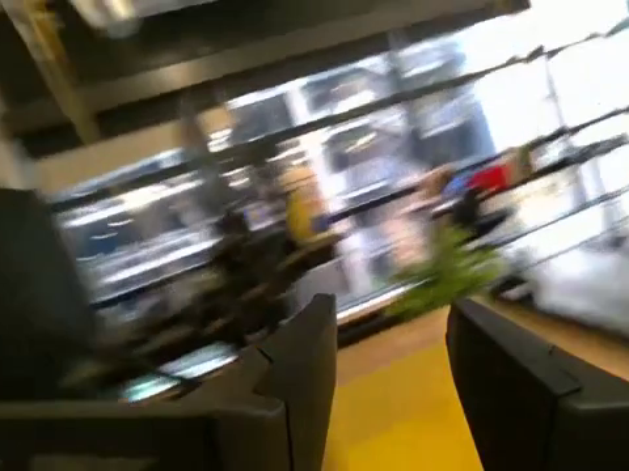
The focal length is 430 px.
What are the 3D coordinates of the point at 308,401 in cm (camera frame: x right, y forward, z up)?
(-0.1, 7.1, -2.8)

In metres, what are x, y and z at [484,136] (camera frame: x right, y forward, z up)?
(1.516, 3.646, 0.883)

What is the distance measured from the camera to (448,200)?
100.59 inches

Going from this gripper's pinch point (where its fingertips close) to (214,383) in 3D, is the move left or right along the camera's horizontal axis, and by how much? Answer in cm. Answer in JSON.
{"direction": "left", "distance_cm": 3.6}

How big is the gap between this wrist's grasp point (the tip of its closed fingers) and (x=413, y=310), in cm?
49.2

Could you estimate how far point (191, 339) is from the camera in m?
1.07

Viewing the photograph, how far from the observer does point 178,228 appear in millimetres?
3344

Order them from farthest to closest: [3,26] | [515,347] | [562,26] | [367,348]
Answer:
1. [562,26]
2. [3,26]
3. [367,348]
4. [515,347]

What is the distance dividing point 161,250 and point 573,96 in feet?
12.36

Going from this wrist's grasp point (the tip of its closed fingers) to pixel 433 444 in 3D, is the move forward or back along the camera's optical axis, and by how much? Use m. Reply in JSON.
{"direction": "forward", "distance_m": 0.307}

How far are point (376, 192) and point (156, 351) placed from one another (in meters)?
2.77

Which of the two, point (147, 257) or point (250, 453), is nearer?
point (250, 453)

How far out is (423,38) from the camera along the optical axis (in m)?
3.54

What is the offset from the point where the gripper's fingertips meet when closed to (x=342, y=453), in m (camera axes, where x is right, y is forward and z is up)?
(0.010, 0.350, -0.219)

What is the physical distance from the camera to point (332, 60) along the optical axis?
11.400ft

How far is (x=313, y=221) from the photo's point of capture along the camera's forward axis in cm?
122.1

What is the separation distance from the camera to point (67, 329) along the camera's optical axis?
2.353 feet

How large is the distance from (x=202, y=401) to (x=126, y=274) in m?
3.56

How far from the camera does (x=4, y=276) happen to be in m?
0.69

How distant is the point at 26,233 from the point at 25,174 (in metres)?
2.86

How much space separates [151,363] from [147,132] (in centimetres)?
287.8

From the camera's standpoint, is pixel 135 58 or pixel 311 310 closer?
pixel 311 310

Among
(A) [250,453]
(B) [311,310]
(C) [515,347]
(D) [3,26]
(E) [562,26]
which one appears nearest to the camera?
(A) [250,453]

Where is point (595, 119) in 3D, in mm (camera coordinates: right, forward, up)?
(2564, 3614, 1061)

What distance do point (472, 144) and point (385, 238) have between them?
1.15 metres

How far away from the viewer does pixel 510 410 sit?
0.222 feet

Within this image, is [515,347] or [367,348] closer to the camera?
[515,347]
